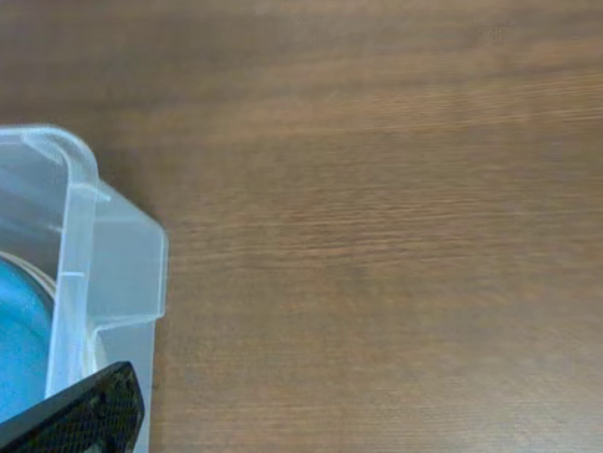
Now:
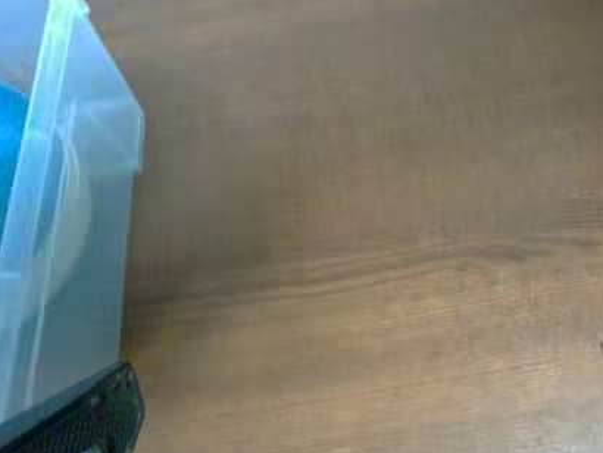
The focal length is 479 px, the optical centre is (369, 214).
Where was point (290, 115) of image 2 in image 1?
[343, 266]
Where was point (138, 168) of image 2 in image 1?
[161, 314]
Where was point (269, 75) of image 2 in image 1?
[321, 200]
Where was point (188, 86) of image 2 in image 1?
[222, 198]
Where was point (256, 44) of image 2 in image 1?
[307, 148]
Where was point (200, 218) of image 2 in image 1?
[232, 393]
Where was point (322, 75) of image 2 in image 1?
[386, 211]
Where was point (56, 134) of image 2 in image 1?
hidden
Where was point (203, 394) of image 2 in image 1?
out of view
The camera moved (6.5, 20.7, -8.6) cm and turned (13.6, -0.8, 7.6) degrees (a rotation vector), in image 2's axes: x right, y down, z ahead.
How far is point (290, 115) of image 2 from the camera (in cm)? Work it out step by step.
Match in image 1: (343, 266)
Lens distortion: small
Without the rotation = (343, 266) rotated by (-13.6, 0.8, -7.6) degrees = (364, 389)
Parallax in y = 389 − 115 = 274 px
Pixels from centre = 389 − 214 = 175 px
Depth = (focal length × move down − pixels from centre × move ahead) / parallax = (479 × 20.7 − 175 × (-8.6)) / 274 = (9915.3 − (-1505)) / 274 = 11420.3 / 274 = 41.7 cm
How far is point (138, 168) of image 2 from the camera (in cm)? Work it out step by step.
Match in image 1: (161, 314)
Lens distortion: small
Without the rotation = (161, 314) rotated by (-13.6, 0.8, -7.6) degrees = (175, 470)
Parallax in y = 470 − 168 = 302 px
Pixels from centre = 470 − 214 = 256 px
Depth = (focal length × move down − pixels from centre × move ahead) / parallax = (479 × 20.7 − 256 × (-8.6)) / 302 = (9915.3 − (-2201.6)) / 302 = 12116.9 / 302 = 40.1 cm
